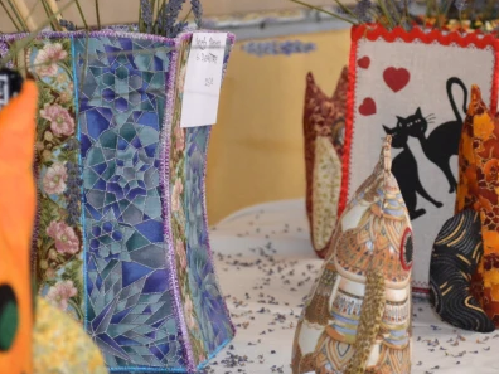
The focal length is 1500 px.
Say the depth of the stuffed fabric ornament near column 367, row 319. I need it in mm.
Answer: 759 millimetres
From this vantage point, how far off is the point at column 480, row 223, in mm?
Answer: 948 millimetres
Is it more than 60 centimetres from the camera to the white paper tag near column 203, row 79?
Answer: yep
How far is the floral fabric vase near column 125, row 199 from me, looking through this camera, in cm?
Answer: 84.0 centimetres
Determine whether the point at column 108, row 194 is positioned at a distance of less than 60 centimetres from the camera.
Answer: nope
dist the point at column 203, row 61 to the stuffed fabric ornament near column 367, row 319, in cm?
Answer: 19.4 centimetres
